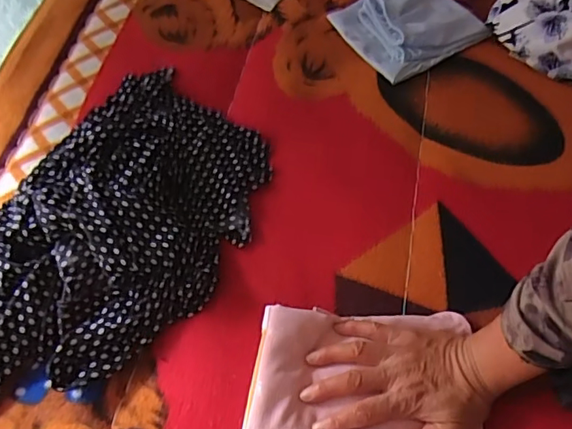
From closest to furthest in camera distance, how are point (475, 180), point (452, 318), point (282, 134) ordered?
point (452, 318)
point (475, 180)
point (282, 134)

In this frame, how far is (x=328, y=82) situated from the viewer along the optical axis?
61.7cm

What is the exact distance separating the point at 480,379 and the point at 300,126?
12.85 inches

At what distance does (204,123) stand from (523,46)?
37.7 centimetres

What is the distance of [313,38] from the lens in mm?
656

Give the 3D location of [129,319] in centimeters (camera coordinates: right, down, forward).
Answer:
(-13.9, 9.5, 48.4)

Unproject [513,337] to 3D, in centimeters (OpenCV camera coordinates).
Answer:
(16.7, 9.0, 36.7)

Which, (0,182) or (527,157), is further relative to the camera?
(0,182)

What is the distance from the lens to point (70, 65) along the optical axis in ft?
2.213

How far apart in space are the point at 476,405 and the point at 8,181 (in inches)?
20.78

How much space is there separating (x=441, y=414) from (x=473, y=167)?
0.256 meters

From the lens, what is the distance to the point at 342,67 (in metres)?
0.623

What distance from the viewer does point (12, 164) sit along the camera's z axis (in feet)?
2.011

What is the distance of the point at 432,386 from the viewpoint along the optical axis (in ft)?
1.342

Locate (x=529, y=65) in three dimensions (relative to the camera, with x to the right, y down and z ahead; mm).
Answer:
(286, -175, 581)

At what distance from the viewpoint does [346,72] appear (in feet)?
2.031

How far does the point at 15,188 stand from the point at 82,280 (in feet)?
0.535

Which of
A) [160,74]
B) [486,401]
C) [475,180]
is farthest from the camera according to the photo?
[160,74]

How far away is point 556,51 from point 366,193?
0.273 metres

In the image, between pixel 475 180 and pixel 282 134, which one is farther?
pixel 282 134

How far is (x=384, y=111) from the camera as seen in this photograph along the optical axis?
585 mm

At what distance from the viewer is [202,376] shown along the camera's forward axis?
0.466 metres

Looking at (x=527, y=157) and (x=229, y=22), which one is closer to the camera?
(x=527, y=157)
